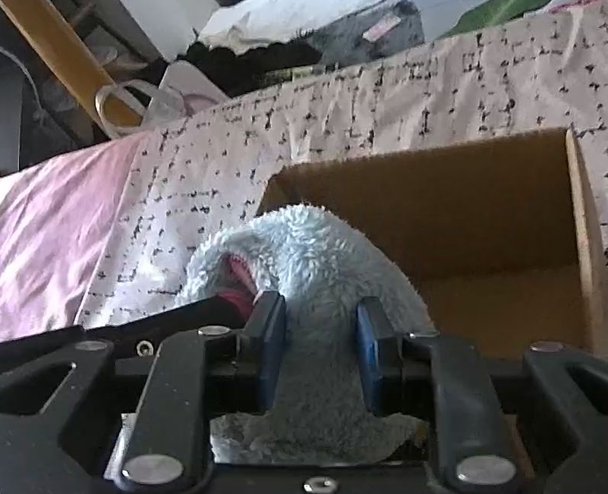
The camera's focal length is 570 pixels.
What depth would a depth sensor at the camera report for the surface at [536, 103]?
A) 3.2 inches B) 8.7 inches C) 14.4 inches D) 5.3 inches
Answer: C
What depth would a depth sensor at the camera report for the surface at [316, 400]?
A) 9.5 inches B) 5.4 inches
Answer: B
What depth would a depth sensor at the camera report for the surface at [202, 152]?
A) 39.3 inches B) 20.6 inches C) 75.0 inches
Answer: B
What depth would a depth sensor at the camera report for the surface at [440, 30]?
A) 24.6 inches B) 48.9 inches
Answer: B
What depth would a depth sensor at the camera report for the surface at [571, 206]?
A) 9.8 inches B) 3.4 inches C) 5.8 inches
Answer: A
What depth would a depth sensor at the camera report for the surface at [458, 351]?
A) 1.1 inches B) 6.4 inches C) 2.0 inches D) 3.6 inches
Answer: D
